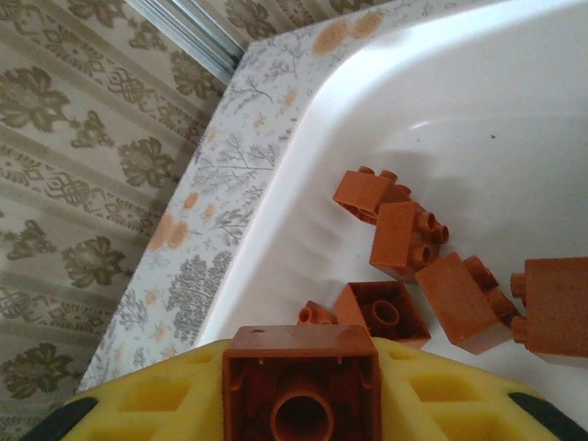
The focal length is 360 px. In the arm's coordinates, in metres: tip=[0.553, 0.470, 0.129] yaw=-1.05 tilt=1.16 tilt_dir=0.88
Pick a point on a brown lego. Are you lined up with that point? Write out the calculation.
Brown lego: pixel (301, 354)
Going straight down, the gripper lands at: (301, 356)
Gap right in the image ≈ 0.012 m
Gap up in the image ≈ -0.005 m
Image right, in the arm's axes = (cos(yaw), sin(yaw)) = (cos(-1.05), sin(-1.05)) = (0.498, -0.867)
Image up, in the arm's axes = (-sin(yaw), cos(yaw)) = (0.867, 0.498)
Move = gap right × image right + gap up × image up = 0.012 × (0.498, -0.867) + (-0.005) × (0.867, 0.498) = (0.002, -0.013) m
Target = tip + move = (0.553, 0.470) + (0.002, -0.013) = (0.555, 0.457) m
Distance to move = √(0.002² + (-0.013)²) = 0.013 m
Lined up (within 0.02 m)? 0.013 < 0.02, so yes
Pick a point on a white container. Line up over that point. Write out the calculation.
White container: pixel (303, 139)
Going straight down, the gripper lands at: (301, 356)
Gap right in the image ≈ -0.022 m
Gap up in the image ≈ 0.124 m
Image right, in the arm's axes = (cos(yaw), sin(yaw)) = (cos(-1.05), sin(-1.05)) = (0.498, -0.867)
Image up, in the arm's axes = (-sin(yaw), cos(yaw)) = (0.867, 0.498)
Move = gap right × image right + gap up × image up = -0.022 × (0.498, -0.867) + 0.124 × (0.867, 0.498) = (0.097, 0.081) m
Target = tip + move = (0.553, 0.470) + (0.097, 0.081) = (0.650, 0.551) m
Distance to move = √(0.097² + 0.081²) = 0.126 m
Lined up before moving (within 0.02 m)? 0.126 ≥ 0.02, so no
